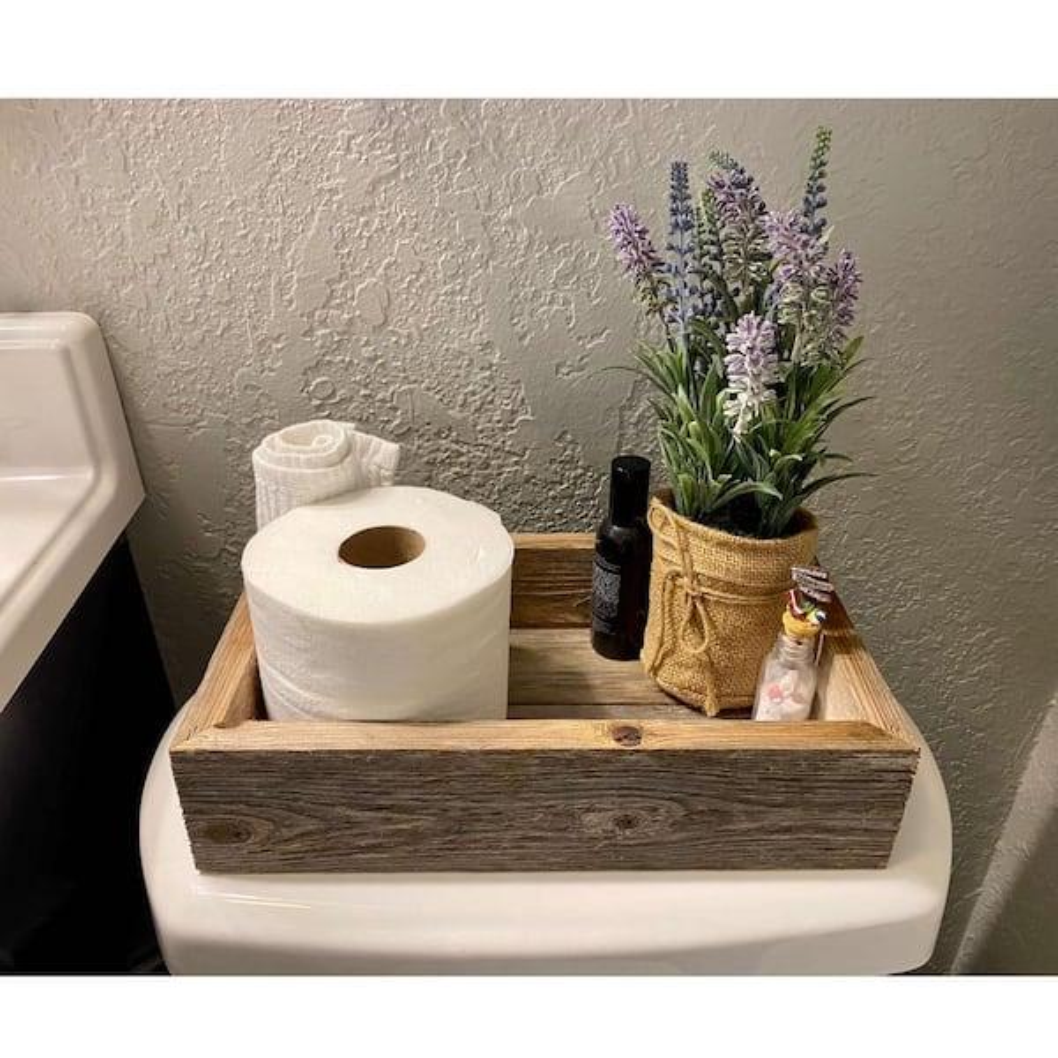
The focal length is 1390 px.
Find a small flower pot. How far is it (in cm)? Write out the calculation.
Pixel: (716, 605)
Edges: (690, 704), (734, 535)
Size in the image = sqrt((734 - 690)^2 + (704 - 535)^2) = 175 px
True size ≈ 9.1 cm
Distance = focal length * true size / size in the image = 1390 * 9.1 / 175 = 72.3 cm
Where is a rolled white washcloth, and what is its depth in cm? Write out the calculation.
Pixel: (318, 466)
Edges: (254, 480), (399, 447)
Size in the image = sqrt((399 - 254)^2 + (480 - 447)^2) = 149 px
True size ≈ 7.6 cm
Distance = focal length * true size / size in the image = 1390 * 7.6 / 149 = 70.9 cm
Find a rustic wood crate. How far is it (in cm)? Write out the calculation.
Pixel: (545, 762)
Edges: (175, 767), (916, 757)
Size in the image = sqrt((916 - 175)^2 + (767 - 757)^2) = 741 px
True size ≈ 35.2 cm
Distance = focal length * true size / size in the image = 1390 * 35.2 / 741 = 66.0 cm
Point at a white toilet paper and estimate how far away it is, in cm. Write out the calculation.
Pixel: (383, 609)
Edges: (253, 609), (506, 609)
Size in the image = 506 - 253 = 253 px
True size ≈ 11.9 cm
Distance = focal length * true size / size in the image = 1390 * 11.9 / 253 = 65.4 cm
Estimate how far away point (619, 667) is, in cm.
79.2
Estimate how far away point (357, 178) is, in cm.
74.9
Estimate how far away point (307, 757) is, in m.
0.64
